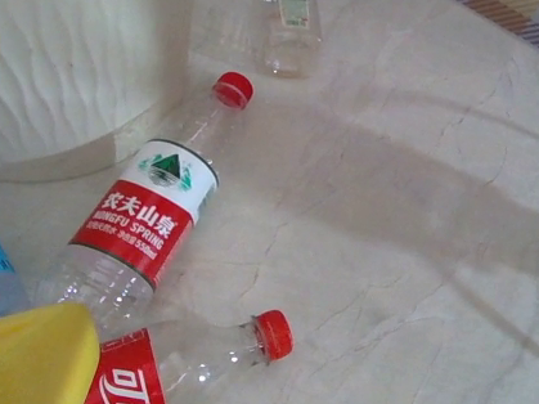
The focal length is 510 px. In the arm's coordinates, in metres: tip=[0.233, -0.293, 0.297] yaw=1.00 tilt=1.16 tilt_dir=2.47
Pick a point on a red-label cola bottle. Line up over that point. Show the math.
Red-label cola bottle: at (184, 362)
Going straight down, the gripper lands: below the picture
Error right in the picture ≈ -0.042 m
Error up in the picture ≈ 0.060 m
Picture right, in the arm's axes = (cos(yaw), sin(yaw)) = (cos(1.00), sin(1.00)) = (0.540, 0.841)
Picture up, in the arm's axes = (-sin(yaw), cos(yaw)) = (-0.841, 0.540)
Move = error right * picture right + error up * picture up = -0.042 * (0.540, 0.841) + 0.060 * (-0.841, 0.540) = (-0.073, -0.003) m
Target = tip + move = (0.233, -0.293) + (-0.073, -0.003) = (0.160, -0.296) m
Length of the move = sqrt((-0.073)^2 + (-0.003)^2) = 0.073 m
Lined up before the move (within 0.02 m)? 0.073 >= 0.02, so no
